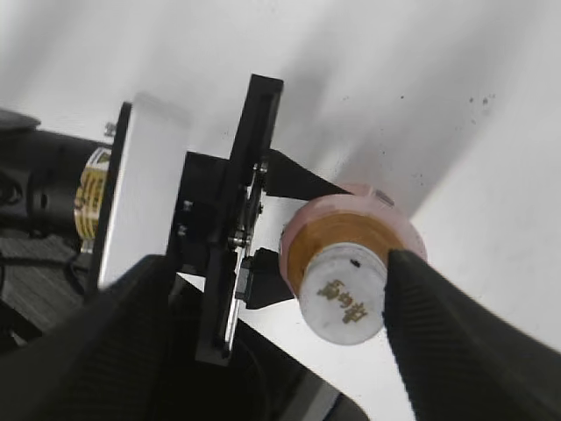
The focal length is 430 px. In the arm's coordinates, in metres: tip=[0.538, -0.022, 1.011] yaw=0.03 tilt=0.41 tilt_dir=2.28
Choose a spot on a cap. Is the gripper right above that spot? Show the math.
Cap: pixel (344, 297)
Spot straight below the gripper: (309, 246)
Error right in the image ≈ 0.017 m
Error up in the image ≈ -0.008 m
Image right, in the arm's axes = (cos(yaw), sin(yaw)) = (cos(0.03), sin(0.03)) = (1.000, 0.030)
Image up, in the arm's axes = (-sin(yaw), cos(yaw)) = (-0.030, 1.000)
Move = error right * image right + error up * image up = 0.017 * (1.000, 0.030) + (-0.008) * (-0.030, 1.000) = (0.017, -0.007) m
New position = tip + move = (0.538, -0.022) + (0.017, -0.007) = (0.555, -0.029) m
Distance to move = sqrt(0.017^2 + (-0.007)^2) = 0.018 m
Lined up (within 0.02 m)? 0.018 < 0.02, so yes
